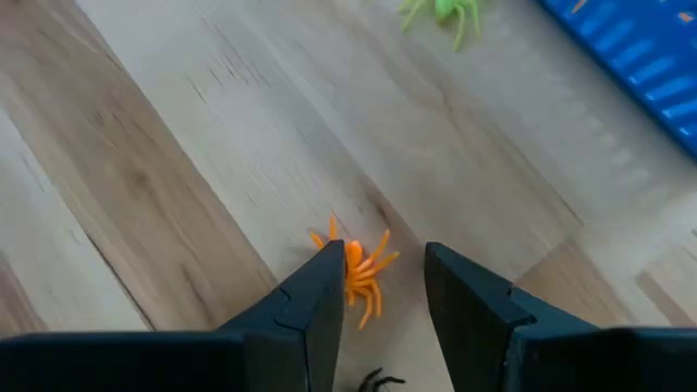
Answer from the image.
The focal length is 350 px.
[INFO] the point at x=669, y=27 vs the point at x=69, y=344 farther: point at x=669, y=27
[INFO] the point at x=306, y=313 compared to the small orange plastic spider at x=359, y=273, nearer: point at x=306, y=313
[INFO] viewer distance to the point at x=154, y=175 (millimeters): 110
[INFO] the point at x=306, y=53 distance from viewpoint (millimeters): 111
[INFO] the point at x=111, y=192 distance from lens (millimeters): 111
